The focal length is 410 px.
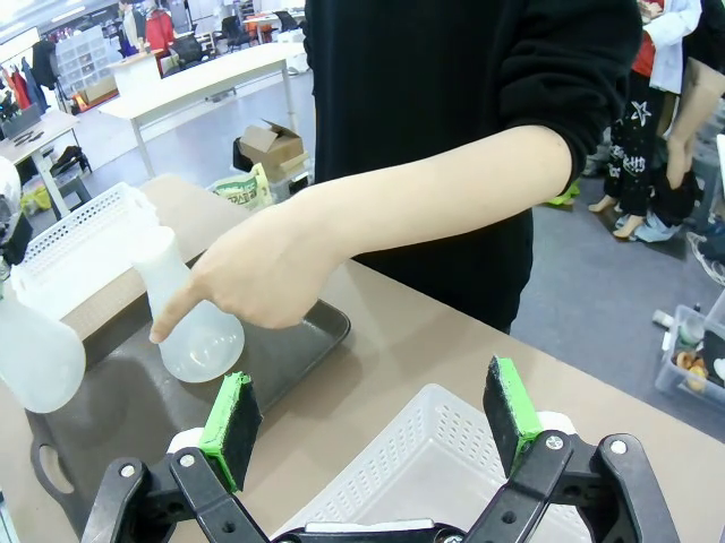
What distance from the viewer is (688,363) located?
3.780 feet

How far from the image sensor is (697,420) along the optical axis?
1.080m

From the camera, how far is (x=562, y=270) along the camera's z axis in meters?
1.737

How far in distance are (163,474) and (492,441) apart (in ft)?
0.929

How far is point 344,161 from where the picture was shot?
0.506 m

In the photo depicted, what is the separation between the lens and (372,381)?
43.4cm

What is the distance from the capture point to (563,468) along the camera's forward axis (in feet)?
0.276

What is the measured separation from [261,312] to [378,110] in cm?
27.8

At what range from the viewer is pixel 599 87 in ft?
0.979

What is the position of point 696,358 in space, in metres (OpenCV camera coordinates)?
(1.231, 0.279, 1.149)

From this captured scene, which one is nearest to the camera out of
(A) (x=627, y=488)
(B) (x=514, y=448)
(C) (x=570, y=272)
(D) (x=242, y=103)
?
(A) (x=627, y=488)

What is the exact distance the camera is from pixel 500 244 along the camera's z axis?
507 mm

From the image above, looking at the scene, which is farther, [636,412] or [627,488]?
[636,412]

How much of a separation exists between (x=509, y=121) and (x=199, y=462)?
0.382 metres

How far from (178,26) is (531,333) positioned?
20.753 feet

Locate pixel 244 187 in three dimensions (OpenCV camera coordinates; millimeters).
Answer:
(-612, -489, 2001)

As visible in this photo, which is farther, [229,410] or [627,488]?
[229,410]

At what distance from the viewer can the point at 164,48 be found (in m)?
4.384

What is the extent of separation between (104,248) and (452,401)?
0.692 meters

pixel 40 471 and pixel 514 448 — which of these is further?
pixel 40 471

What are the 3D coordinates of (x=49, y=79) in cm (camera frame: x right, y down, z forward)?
(-282.5, -182.6, 257.0)

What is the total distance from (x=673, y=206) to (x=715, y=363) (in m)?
0.894

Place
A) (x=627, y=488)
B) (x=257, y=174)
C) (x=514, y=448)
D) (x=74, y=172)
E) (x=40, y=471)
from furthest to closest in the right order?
(x=74, y=172) > (x=257, y=174) > (x=40, y=471) > (x=514, y=448) > (x=627, y=488)
